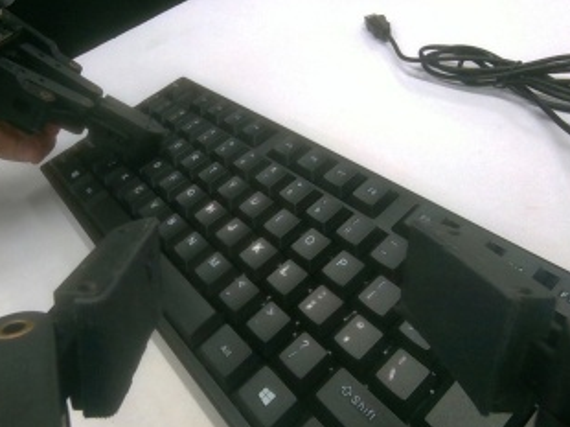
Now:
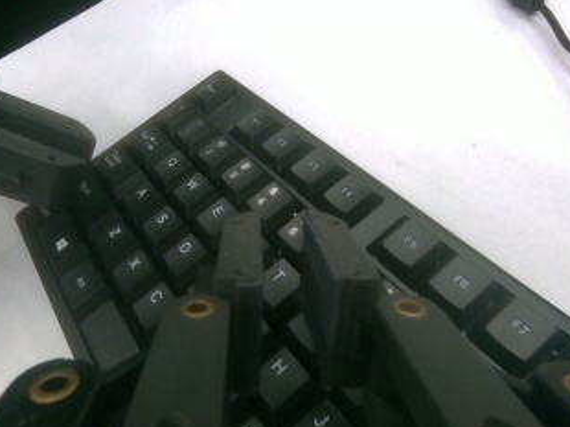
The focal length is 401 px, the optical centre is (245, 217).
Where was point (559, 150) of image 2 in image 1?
[390, 108]
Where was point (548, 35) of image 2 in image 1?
[392, 52]
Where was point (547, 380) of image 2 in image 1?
on the gripper
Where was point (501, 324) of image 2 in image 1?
[330, 173]
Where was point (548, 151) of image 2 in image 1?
[384, 110]
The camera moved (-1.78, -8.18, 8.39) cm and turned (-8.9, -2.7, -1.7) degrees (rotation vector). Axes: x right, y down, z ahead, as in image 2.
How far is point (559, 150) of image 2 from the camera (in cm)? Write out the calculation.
Match in image 1: (390, 108)
Lens distortion: small
With the camera's turn undone = (390, 108) rotated by (8.9, 2.7, 1.7) degrees = (425, 40)
Disparity in x = 425 - 559 = -134 px
Pixels from centre = 425 - 245 = 180 px
Depth = (focal length · move right - pixels from centre · move ahead) / disparity = (401 · (-1.78) - 180 · 8.39) / (-134) = (-713.78 - 1510.2) / (-134) = -2223.98 / (-134) = 16.6 cm
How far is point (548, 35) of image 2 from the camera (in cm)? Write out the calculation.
Match in image 1: (392, 52)
Lens distortion: small
With the camera's turn undone = (392, 52) rotated by (8.9, 2.7, 1.7) degrees = (433, -25)
Disparity in x = 433 - 548 = -115 px
Pixels from centre = 433 - 245 = 188 px
Depth = (focal length · move right - pixels from centre · move ahead) / disparity = (401 · (-1.78) - 188 · 8.39) / (-115) = (-713.78 - 1577.32) / (-115) = -2291.1 / (-115) = 19.9 cm
